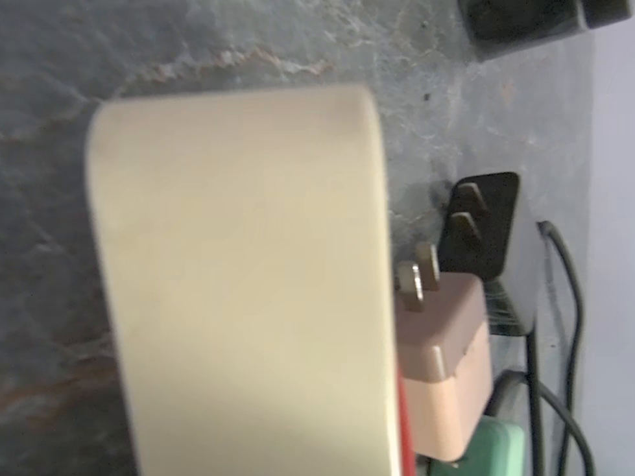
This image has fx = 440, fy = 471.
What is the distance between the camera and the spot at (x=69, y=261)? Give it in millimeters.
69 mm
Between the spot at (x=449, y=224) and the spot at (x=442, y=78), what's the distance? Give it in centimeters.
5.5 cm
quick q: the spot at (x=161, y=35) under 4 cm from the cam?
no
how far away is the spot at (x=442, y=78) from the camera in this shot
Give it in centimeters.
18.5 cm
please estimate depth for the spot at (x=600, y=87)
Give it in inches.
20.3 in
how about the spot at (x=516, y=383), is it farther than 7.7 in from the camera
yes
